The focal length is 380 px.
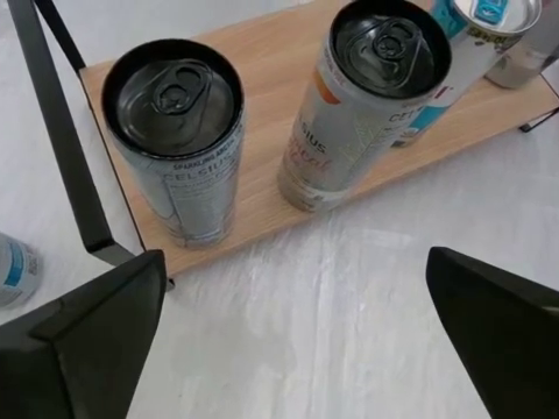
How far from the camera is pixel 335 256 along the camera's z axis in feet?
1.11

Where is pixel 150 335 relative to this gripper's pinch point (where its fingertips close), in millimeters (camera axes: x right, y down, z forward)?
(-38, 13, -15)

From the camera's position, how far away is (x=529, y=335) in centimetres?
7.7

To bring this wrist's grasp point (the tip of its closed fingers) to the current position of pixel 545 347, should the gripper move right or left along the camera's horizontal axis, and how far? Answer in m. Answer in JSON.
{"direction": "right", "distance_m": 0.045}

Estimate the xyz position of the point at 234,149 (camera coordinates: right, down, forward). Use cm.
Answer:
(-1.8, -2.4, 15.6)

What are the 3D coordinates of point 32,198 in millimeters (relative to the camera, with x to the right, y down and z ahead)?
(-213, -10, 316)

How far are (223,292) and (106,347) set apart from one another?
0.25 metres

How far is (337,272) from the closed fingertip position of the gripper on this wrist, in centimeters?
23.0

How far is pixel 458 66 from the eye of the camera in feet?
0.76

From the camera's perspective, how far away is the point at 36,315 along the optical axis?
0.213ft

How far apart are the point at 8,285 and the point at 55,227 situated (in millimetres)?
68

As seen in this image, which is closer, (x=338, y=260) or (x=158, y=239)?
(x=158, y=239)

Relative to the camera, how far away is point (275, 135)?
1.027 ft

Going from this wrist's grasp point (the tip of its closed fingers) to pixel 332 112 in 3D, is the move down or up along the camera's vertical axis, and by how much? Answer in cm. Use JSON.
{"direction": "up", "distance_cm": 6.5}

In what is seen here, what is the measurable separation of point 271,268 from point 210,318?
0.215 ft

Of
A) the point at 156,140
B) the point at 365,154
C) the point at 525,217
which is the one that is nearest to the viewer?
the point at 156,140

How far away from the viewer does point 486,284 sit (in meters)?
0.09

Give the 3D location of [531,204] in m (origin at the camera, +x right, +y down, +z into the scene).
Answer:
(0.245, -0.005, 0.381)

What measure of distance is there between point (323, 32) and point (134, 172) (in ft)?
0.89

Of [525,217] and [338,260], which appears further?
[525,217]

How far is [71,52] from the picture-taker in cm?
29.0

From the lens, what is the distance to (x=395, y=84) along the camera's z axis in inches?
6.40

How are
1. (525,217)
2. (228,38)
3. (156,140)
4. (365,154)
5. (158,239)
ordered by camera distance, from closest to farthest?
(156,140) → (365,154) → (158,239) → (228,38) → (525,217)

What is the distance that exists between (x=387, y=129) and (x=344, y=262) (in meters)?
0.18

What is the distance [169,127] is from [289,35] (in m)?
0.25

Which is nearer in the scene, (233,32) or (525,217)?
(233,32)

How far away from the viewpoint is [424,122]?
0.947 ft
